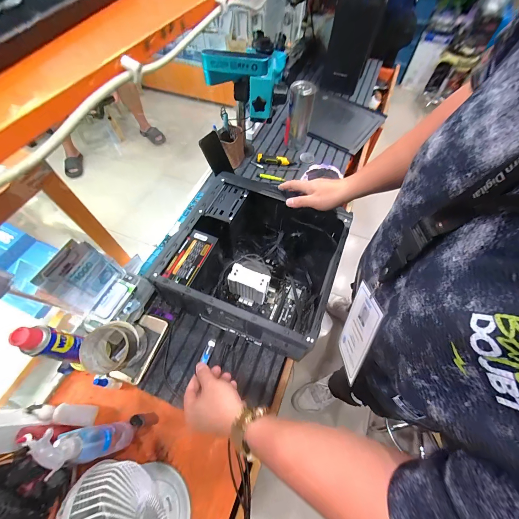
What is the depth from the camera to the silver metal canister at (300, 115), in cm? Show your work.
Opposite edges: (305, 80), (290, 149)
Real size across the line of sight ≈ 25.0 cm
Size in the image = √((305 − 290)² + (149 − 80)²) = 71 px
Focal length ≈ 250 px
Depth = focal length × real size / size in the image = 250 × 25.0 / 71 = 88.0 cm
